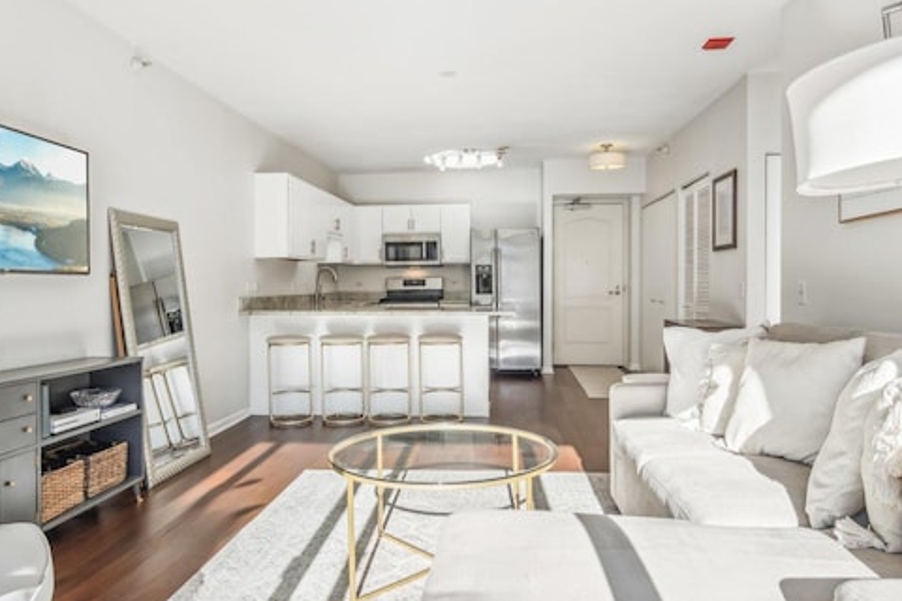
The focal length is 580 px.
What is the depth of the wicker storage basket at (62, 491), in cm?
255.1
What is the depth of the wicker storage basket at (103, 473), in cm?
283.6
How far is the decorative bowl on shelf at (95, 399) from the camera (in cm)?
285.4
